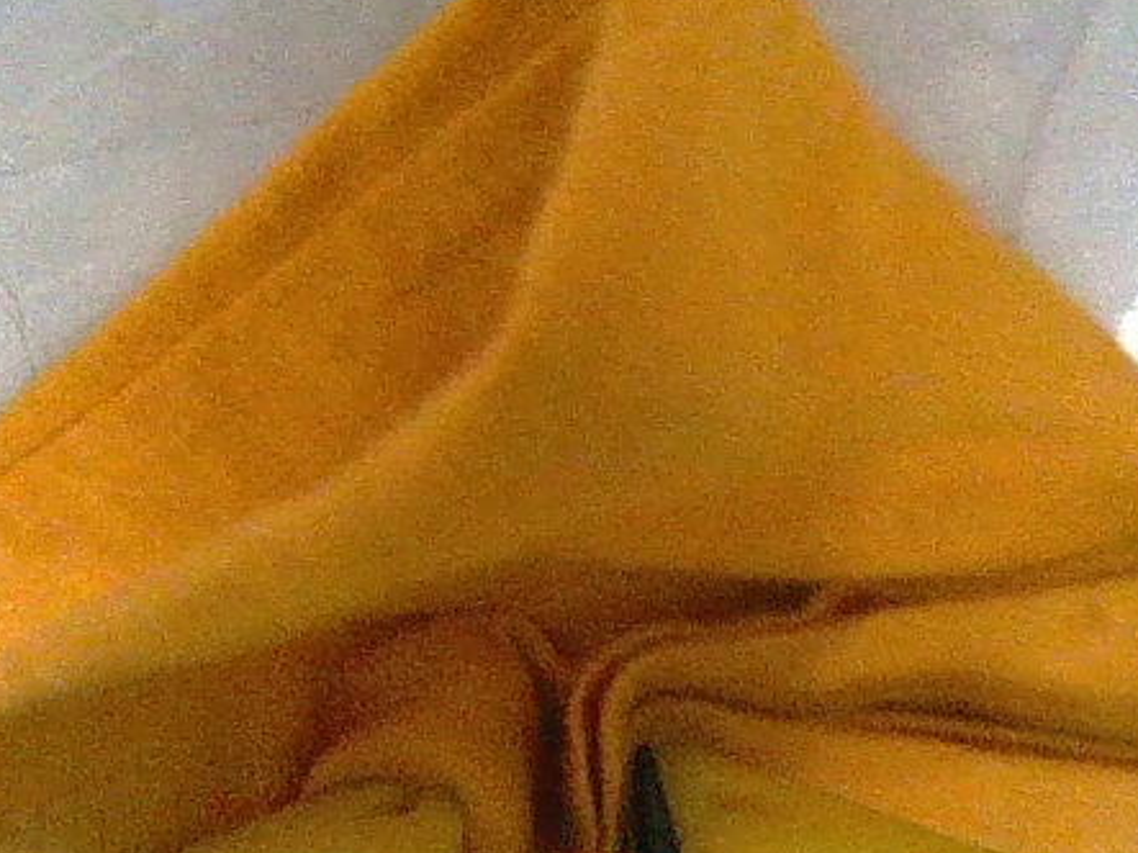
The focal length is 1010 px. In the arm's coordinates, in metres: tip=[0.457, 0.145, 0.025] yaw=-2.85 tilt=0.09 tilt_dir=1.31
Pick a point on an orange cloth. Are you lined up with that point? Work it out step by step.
Orange cloth: pixel (602, 407)
Spot straight below the gripper: (564, 797)
Error right in the picture ≈ 0.003 m
Error up in the picture ≈ 0.041 m
Picture right, in the arm's axes = (cos(yaw), sin(yaw)) = (cos(-2.85), sin(-2.85)) = (-0.958, -0.287)
Picture up, in the arm's axes = (-sin(yaw), cos(yaw)) = (0.287, -0.958)
Move = error right × picture right + error up × picture up = 0.003 × (-0.958, -0.287) + 0.041 × (0.287, -0.958) = (0.009, -0.040) m
Target = tip + move = (0.457, 0.145) + (0.009, -0.040) = (0.466, 0.105) m
Distance to move = √(0.009² + (-0.040)²) = 0.041 m
Lined up (within 0.02 m)? 0.041 ≥ 0.02, so no
